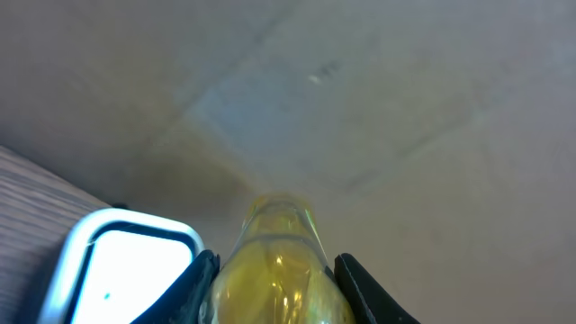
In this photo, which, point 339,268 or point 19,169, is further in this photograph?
point 19,169

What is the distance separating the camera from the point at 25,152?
0.23 m

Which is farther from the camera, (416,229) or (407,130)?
(416,229)

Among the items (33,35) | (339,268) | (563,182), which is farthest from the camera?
(563,182)

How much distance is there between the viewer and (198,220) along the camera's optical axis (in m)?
0.30

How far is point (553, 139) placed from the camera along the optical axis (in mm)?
227

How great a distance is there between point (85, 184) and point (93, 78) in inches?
4.03

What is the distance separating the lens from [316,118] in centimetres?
22.0

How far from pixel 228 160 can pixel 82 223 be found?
0.12m

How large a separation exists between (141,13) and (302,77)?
0.355 feet

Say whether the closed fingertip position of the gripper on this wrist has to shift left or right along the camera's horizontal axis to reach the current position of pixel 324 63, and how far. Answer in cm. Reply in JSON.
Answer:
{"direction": "right", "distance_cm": 2.6}

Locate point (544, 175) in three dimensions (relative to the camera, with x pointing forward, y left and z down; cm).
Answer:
(24.8, -22.2, 1.2)

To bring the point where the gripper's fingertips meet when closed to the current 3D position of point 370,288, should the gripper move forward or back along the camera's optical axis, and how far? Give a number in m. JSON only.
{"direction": "back", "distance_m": 0.026}

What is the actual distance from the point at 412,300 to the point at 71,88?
0.44m

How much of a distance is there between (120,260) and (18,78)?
157mm

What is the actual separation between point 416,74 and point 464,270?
0.27 meters

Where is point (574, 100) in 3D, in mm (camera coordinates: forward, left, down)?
(207, -207, -43)

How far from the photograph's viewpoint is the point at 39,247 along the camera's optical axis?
0.20 metres

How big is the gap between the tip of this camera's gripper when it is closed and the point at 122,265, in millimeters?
119

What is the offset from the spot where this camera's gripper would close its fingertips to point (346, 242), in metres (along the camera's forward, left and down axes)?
(0.216, -0.066, 0.053)

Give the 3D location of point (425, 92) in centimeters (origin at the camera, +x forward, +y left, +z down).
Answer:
(20.5, -9.8, -4.8)

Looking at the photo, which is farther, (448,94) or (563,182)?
(563,182)

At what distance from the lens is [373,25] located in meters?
0.18

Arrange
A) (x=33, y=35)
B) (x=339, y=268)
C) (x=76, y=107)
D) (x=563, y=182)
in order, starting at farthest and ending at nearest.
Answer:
(x=563, y=182) → (x=76, y=107) → (x=33, y=35) → (x=339, y=268)

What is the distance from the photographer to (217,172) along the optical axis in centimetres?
25.6

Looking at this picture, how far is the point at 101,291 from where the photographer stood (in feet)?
0.50

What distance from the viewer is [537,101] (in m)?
0.21
